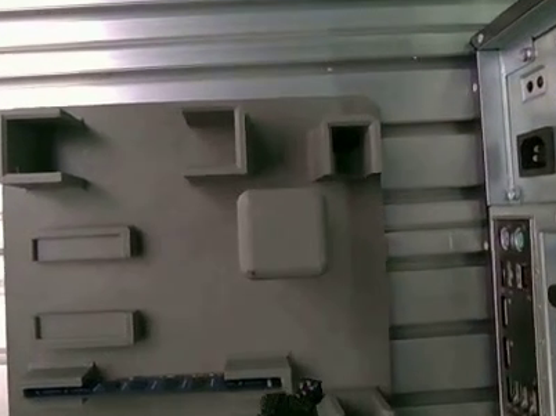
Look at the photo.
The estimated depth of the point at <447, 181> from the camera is 32.9 centimeters.
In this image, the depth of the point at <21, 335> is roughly 30.2 centimeters.
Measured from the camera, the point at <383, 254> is 32.0 centimeters away.
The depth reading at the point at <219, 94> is 32.1 centimeters.
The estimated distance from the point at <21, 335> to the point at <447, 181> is 26.1 centimeters.
